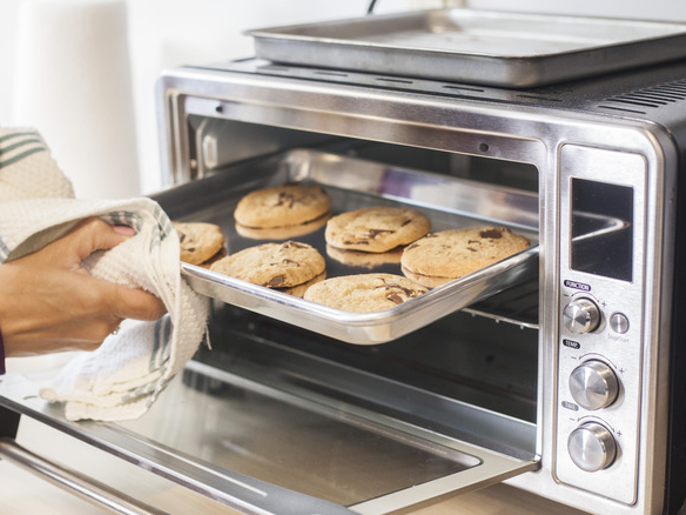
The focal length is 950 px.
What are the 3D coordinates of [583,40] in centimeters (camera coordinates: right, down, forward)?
(25, -22, 98)

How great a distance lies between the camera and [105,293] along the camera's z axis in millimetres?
774

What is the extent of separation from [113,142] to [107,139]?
1cm

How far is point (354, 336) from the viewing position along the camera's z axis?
0.65 meters

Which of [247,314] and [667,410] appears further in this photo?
[247,314]

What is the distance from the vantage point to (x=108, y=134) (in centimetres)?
128

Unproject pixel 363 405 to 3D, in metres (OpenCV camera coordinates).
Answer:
(0.02, 0.13, 0.85)

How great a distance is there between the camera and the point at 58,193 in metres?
0.83

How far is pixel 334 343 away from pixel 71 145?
0.51 meters

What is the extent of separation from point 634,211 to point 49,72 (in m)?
0.85

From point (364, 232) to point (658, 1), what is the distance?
0.44 m

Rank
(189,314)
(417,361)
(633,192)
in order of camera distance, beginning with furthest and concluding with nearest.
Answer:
(417,361)
(189,314)
(633,192)

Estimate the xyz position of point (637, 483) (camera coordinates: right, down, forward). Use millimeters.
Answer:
(212, 163, 695)

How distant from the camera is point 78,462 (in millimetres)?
909

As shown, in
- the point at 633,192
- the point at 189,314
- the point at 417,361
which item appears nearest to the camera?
the point at 633,192

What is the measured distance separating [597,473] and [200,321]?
34 cm

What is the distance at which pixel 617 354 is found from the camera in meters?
0.68

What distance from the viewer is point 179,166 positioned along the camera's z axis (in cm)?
99

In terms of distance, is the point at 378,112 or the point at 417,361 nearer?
the point at 378,112

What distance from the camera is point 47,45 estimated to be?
1.22 metres

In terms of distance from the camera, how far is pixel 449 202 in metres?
0.98

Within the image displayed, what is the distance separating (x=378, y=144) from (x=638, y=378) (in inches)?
19.3

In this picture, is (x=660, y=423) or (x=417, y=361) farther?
(x=417, y=361)
